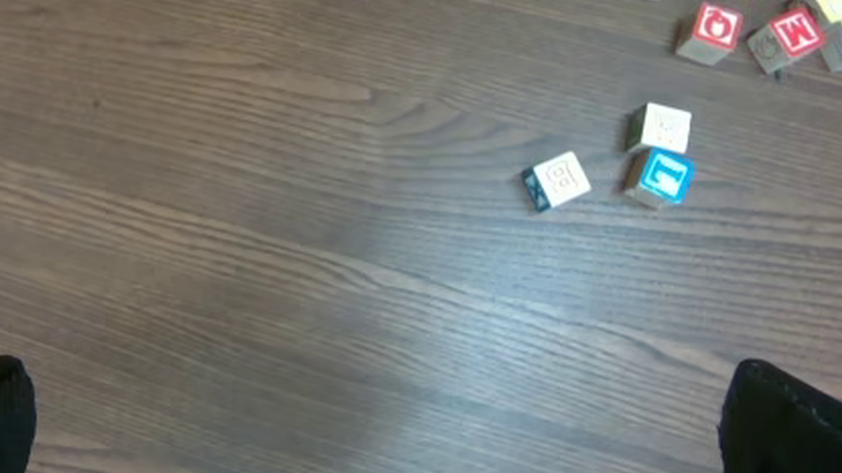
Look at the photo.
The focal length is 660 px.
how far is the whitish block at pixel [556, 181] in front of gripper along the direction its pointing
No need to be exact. approximately 32 cm
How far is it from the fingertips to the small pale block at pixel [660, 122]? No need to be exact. approximately 41 cm
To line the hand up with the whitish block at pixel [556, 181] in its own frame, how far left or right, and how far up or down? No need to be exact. right by 13 cm; down by 13 cm
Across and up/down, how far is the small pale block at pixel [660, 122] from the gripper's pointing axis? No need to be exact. right by 20 cm; down by 10 cm
